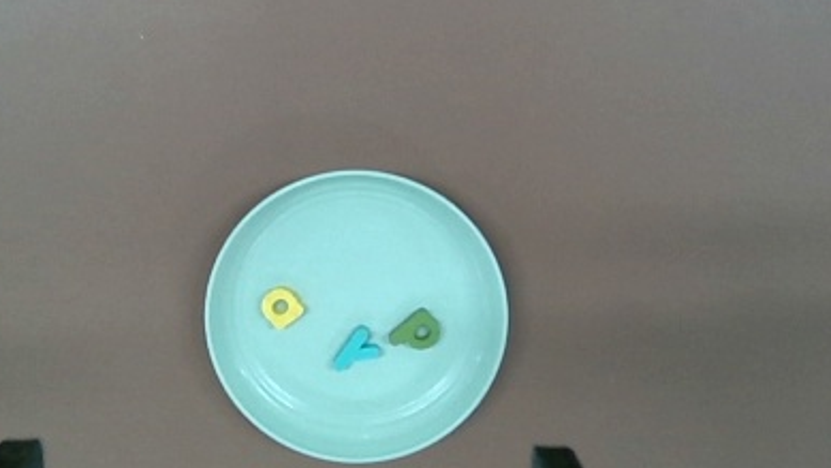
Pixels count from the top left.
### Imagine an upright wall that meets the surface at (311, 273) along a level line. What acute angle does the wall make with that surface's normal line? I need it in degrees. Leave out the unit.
2

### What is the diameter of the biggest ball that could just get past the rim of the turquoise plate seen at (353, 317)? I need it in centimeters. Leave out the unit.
18.6

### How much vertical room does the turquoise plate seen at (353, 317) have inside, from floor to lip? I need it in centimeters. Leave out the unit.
1.9

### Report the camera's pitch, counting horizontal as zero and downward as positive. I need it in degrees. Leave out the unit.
78

